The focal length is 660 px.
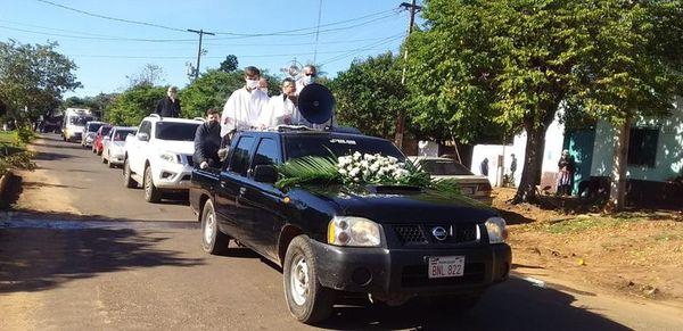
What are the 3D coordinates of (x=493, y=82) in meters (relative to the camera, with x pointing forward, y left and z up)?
(15.23, -3.50, 1.92)

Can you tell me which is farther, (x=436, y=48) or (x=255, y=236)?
(x=436, y=48)

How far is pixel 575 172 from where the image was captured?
71.6 feet

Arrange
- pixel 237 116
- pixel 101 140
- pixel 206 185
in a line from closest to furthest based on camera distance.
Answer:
pixel 206 185 → pixel 237 116 → pixel 101 140

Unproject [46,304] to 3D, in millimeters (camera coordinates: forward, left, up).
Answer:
(5891, 2634, -1238)

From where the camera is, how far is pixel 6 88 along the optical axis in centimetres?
4422

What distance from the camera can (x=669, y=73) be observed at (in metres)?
15.5

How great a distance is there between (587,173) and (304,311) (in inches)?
701

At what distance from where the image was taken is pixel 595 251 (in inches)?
443

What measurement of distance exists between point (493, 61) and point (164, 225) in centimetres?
826

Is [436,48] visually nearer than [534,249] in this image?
No

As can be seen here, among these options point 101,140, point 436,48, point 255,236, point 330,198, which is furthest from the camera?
point 101,140

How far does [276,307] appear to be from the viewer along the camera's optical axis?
6.04 meters

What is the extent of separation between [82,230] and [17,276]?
2.95 metres

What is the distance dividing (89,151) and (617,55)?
90.6 ft

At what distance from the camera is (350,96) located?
94.3ft

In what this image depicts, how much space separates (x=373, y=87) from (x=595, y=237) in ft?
56.7

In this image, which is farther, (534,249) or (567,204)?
(567,204)

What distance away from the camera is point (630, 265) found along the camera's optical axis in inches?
399

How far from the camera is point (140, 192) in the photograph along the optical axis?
1531 centimetres

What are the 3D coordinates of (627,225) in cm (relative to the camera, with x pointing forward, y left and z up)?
(1335, -579, -122)

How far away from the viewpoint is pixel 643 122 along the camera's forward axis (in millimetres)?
18797

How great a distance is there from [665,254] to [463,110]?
5.76 m
